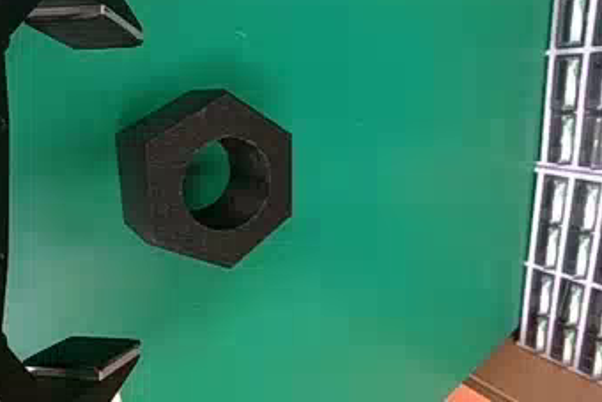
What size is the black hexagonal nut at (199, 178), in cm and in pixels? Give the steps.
True size ≈ 9.2 cm
Endpoints: (121, 178), (291, 178)
Size in pixels = 291 - 121 = 170 px
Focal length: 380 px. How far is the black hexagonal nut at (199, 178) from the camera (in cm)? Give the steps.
Depth = focal length * true size / size in pixels = 380 * 9.2 / 170 = 20.6 cm
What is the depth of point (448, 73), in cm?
40.1
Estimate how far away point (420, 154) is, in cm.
39.3
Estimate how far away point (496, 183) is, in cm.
51.1
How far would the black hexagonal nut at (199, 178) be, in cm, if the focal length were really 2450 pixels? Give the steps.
Depth = focal length * true size / size in pixels = 2450 * 9.2 / 170 = 132.6 cm
